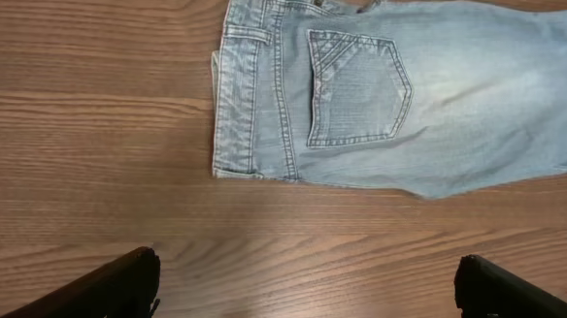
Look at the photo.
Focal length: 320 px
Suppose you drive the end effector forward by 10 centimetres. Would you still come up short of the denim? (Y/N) Y
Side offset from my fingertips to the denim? 15.5 centimetres to the right
